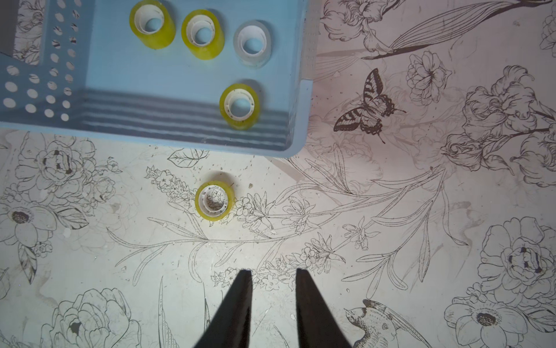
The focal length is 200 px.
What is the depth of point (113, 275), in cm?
25.4
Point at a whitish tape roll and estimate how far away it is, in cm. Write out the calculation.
Position in the image: (252, 29)
Edges: (234, 49), (271, 40)
Size in the image = √((271 - 234)² + (49 - 40)²) = 38 px
Actual size ≈ 4.6 cm
Depth = focal length × actual size / size in the image = 200 × 4.6 / 38 = 24.2 cm
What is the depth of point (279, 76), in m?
0.25
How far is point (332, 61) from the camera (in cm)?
25.3
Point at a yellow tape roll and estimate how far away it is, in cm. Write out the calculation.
Position in the image: (215, 197)
Edges: (195, 201), (234, 201)
Size in the image = 234 - 195 = 39 px
Actual size ≈ 4.8 cm
Depth = focal length × actual size / size in the image = 200 × 4.8 / 39 = 24.6 cm
